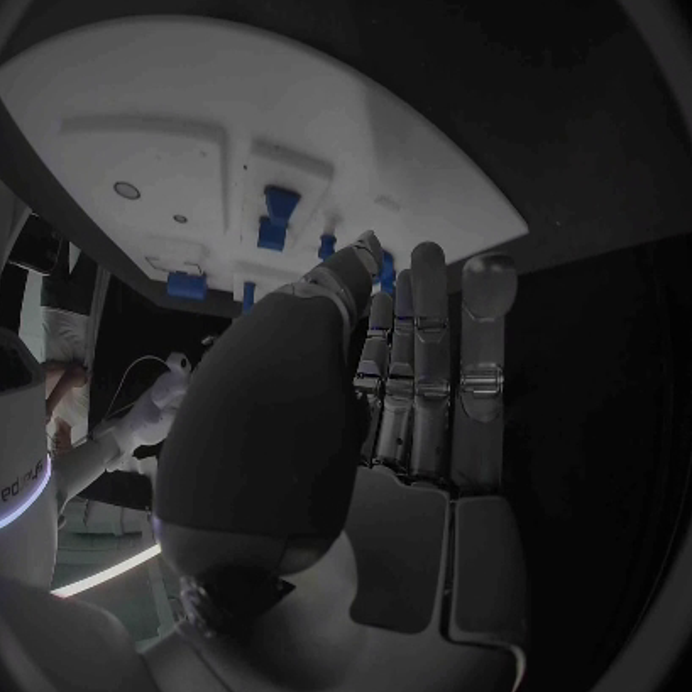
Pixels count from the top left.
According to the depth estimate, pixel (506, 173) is 11.7 cm from the camera.
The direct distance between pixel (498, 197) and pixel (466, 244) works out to 6.9 cm.
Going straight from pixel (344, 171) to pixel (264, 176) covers 5.1 cm.
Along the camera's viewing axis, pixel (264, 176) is 12.3 cm out.
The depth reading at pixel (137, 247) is 21.8 cm.
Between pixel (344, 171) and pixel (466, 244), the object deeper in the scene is pixel (466, 244).
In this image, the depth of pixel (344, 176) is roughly 13.7 cm.
